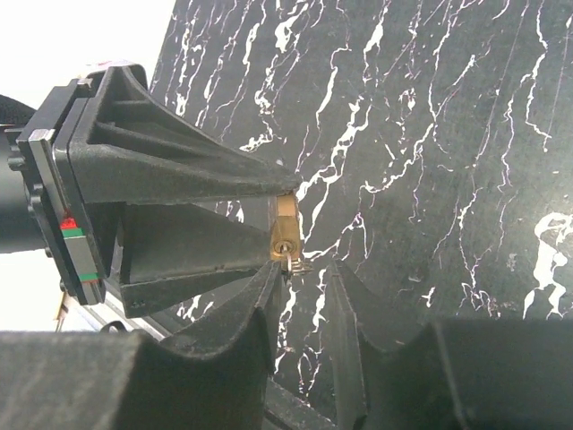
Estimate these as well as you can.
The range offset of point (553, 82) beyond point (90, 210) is 0.117 meters.
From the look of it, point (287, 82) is 0.428 meters from the camera.
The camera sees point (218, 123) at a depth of 0.492 meters.
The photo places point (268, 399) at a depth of 0.373 meters.
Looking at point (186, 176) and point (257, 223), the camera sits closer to point (186, 176).
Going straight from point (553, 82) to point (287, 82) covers 0.255 meters.
